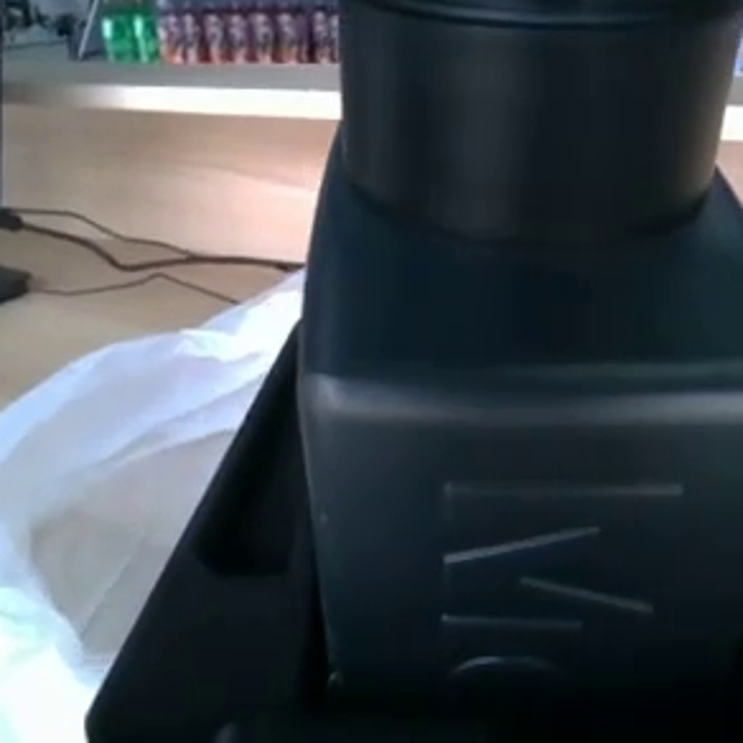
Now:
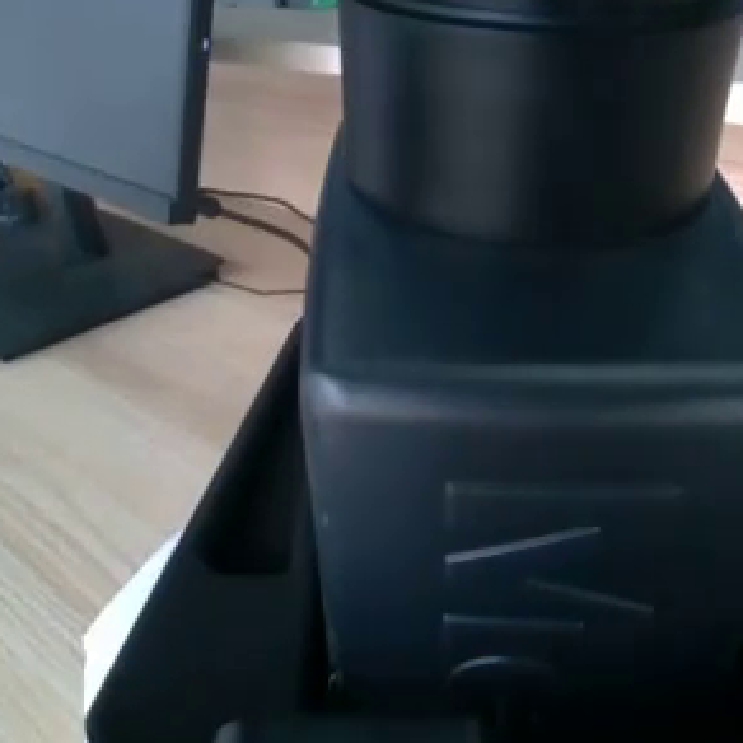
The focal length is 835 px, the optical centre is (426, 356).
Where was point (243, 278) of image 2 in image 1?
[50, 284]
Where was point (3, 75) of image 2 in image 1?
out of view
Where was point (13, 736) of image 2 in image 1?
out of view
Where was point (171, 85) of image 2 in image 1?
out of view
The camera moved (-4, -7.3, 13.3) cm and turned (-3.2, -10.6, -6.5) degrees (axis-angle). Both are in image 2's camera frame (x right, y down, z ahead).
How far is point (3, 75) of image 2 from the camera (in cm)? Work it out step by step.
Same point in image 1: out of view, so can't triangulate
Depth by eye ≈ 56.2 cm
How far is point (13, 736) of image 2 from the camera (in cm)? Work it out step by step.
Same point in image 1: out of view, so can't triangulate
Depth by eye ≈ 30.9 cm
